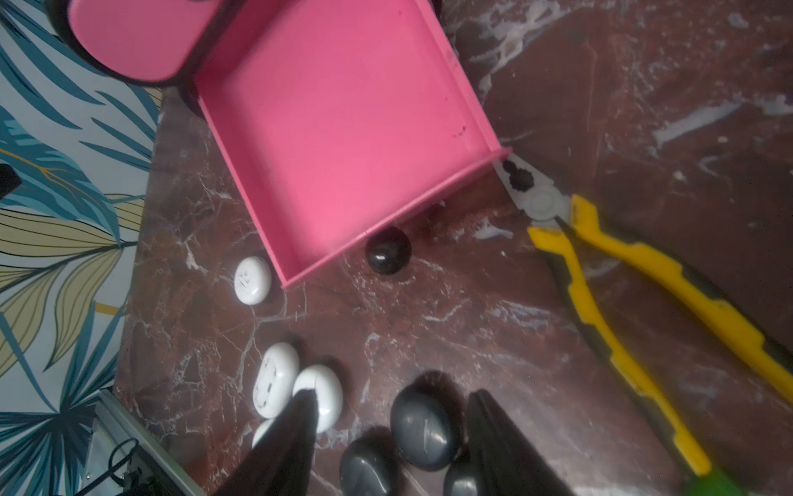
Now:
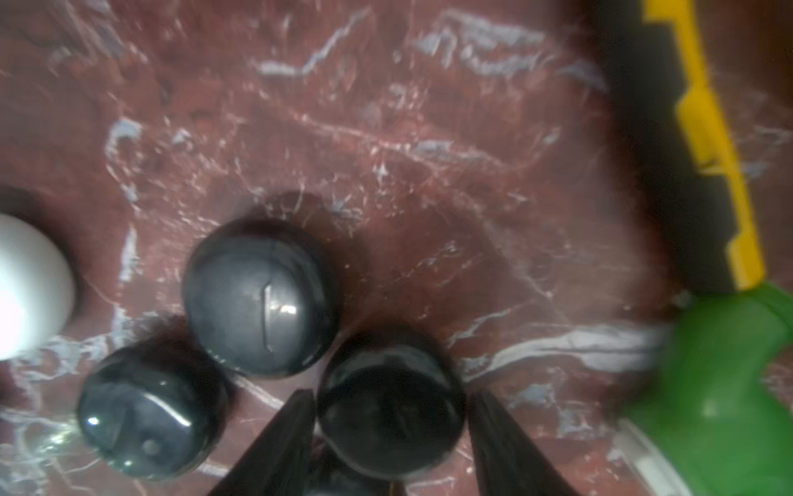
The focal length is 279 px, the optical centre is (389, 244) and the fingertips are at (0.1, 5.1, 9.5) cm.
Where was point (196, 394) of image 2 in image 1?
[388, 470]
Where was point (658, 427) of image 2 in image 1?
out of view
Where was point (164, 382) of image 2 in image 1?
[375, 459]
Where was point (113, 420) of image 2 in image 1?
[352, 479]
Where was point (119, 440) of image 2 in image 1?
[355, 490]
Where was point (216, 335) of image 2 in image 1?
[403, 440]
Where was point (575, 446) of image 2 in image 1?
out of view
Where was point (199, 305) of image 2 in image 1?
[397, 422]
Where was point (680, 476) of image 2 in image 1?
out of view
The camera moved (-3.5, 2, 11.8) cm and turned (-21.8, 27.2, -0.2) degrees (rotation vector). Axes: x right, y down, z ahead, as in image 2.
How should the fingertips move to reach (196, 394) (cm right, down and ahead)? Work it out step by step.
Same point in image 1: (388, 470)
Lens distortion: small
Corrected for the turn = (388, 470) rotated by (21.8, -27.2, 0.2) degrees = (258, 344)
Shift in x = 258 - 196 = 62 px
Pixels from centre = 258 - 389 = -131 px
Depth = (focal length * move right - pixels from centre * move ahead) / shift = (279 * (-3.5) - (-131) * 11.8) / 62 = (-976.5 - (-1545.8)) / 62 = 569.3 / 62 = 9.2 cm
Right of the camera ≈ -6.4 cm
Down from the camera ≈ 4.7 cm
Offset = (right, down, depth) - fingertips = (-6.4, 4.7, 9.2) - (0.1, 5.1, 9.5) = (-6.5, -0.4, -0.3) cm
If I closed now, would that point be between the fingertips? no
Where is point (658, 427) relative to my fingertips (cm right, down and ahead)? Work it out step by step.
Same point in image 1: out of view, so can't triangulate
Depth by eye ≈ 8.4 cm
Right of the camera ≈ 8.1 cm
Down from the camera ≈ 5.1 cm
Offset = (right, down, depth) - fingertips = (8.1, 5.1, 8.4) - (0.1, 5.1, 9.5) = (8.0, 0.0, -1.1) cm
If I closed now, would that point be between the fingertips? no
